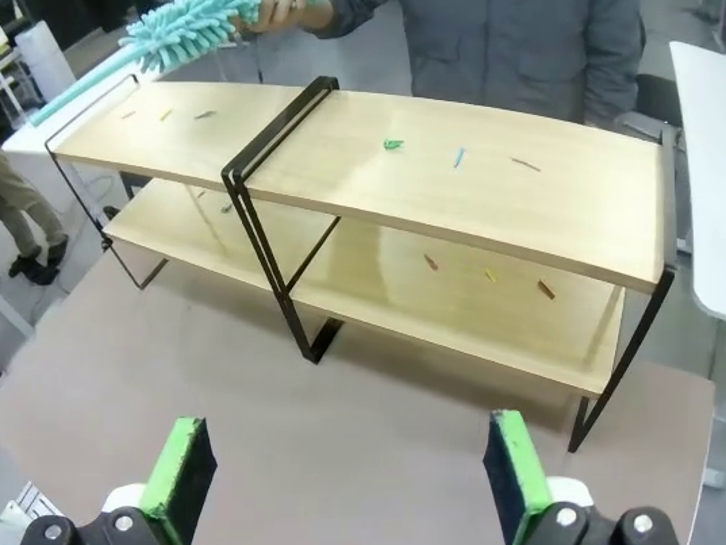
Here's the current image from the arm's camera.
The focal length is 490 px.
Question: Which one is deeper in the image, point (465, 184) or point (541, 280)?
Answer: point (541, 280)

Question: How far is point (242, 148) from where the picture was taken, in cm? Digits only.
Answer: 53

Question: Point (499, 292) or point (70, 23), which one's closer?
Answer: point (499, 292)

